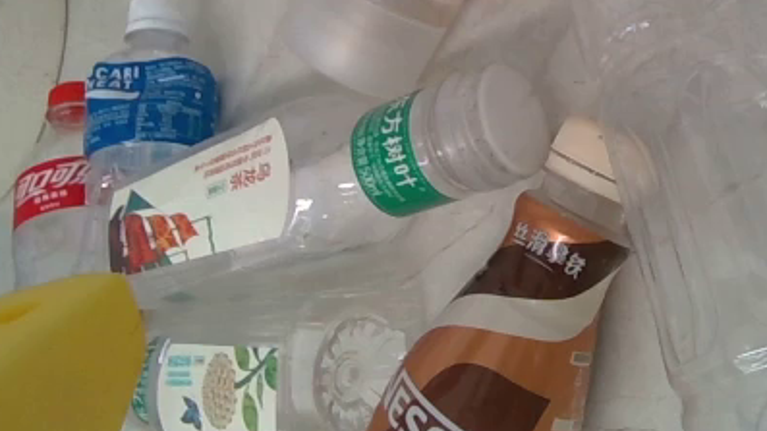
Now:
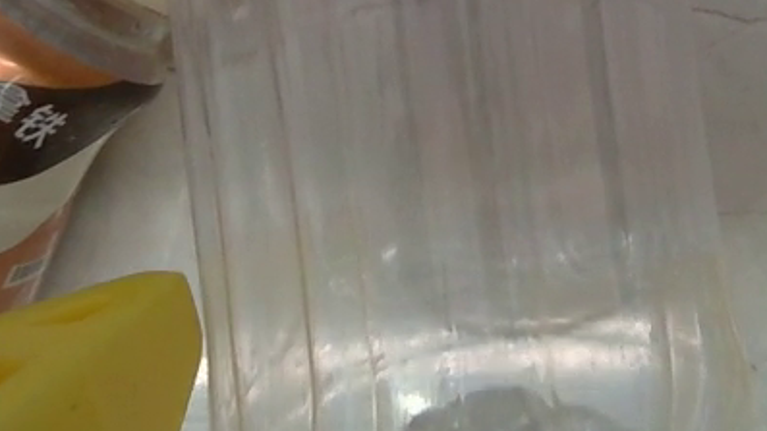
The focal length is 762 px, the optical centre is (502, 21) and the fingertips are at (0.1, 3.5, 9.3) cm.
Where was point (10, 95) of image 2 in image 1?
[560, 249]
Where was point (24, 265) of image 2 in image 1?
[580, 353]
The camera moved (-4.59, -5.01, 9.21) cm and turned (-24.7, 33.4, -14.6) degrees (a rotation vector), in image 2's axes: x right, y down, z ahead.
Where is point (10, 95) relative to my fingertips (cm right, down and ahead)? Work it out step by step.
Same point in image 1: (560, 249)
Lens distortion: small
Without the rotation = (560, 249) rotated by (24.7, -33.4, 14.6) degrees = (58, -141)
Disparity in y = -141 - 95 = -236 px
Pixels from centre = -141 - 21 = -162 px
Depth = (focal length · move down - pixels from centre · move ahead) / disparity = (762 · (-5.01) - (-162) · 9.21) / (-236) = (-3817.62 - (-1492.02)) / (-236) = -2325.6 / (-236) = 9.9 cm
Right of the camera = (x - centre x) · depth / focal length = (10 - 502) · 9.9 / 762 = -6.4 cm
Down from the camera = (y - centre y) · depth / focal length = (95 - 21) · 9.9 / 762 = 1.0 cm
Offset = (right, down, depth) - fingertips = (-6.4, 1.0, 9.9) - (0.1, 3.5, 9.3) = (-6.5, -2.5, 0.6) cm
Between the fingers? no
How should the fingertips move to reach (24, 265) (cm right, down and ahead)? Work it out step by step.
Same point in image 1: (580, 353)
Lens distortion: small
Without the rotation = (580, 353) rotated by (24.7, -33.4, 14.6) degrees = (64, -32)
Disparity in y = -32 - 265 = -297 px
Pixels from centre = -32 - 21 = -53 px
Depth = (focal length · move down - pixels from centre · move ahead) / disparity = (762 · (-5.01) - (-53) · 9.21) / (-297) = (-3817.62 - (-488.13)) / (-297) = -3329.49 / (-297) = 11.2 cm
Right of the camera = (x - centre x) · depth / focal length = (24 - 502) · 11.2 / 762 = -7.0 cm
Down from the camera = (y - centre y) · depth / focal length = (265 - 21) · 11.2 / 762 = 3.6 cm
Offset = (right, down, depth) - fingertips = (-7.0, 3.6, 11.2) - (0.1, 3.5, 9.3) = (-7.1, 0.1, 1.9) cm
Between the fingers? no
